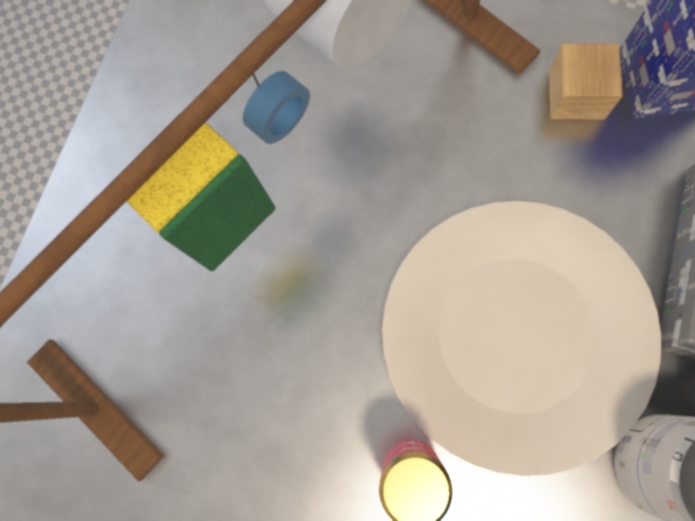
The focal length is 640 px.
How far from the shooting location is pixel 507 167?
63.1cm

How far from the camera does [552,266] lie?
1.976 ft

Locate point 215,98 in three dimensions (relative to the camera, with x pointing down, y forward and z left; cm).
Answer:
(-9.7, 38.6, 7.9)

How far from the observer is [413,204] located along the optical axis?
63.0cm

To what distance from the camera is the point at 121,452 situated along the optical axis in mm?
591

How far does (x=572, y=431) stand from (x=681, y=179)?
0.267 m

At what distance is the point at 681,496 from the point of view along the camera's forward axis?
440 millimetres

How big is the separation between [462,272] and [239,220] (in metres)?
0.242

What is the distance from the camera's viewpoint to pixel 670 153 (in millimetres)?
621

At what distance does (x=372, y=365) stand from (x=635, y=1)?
119.1 cm

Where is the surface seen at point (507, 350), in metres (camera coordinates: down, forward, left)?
(0.084, 0.590, -0.148)

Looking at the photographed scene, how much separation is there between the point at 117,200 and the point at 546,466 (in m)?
0.415

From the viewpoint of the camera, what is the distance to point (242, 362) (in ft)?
2.007

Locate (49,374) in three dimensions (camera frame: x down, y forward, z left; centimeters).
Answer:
(10.8, 61.2, 28.3)

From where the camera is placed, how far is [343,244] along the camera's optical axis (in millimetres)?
628

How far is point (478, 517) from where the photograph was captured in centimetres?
56.7

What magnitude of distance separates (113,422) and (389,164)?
0.360m
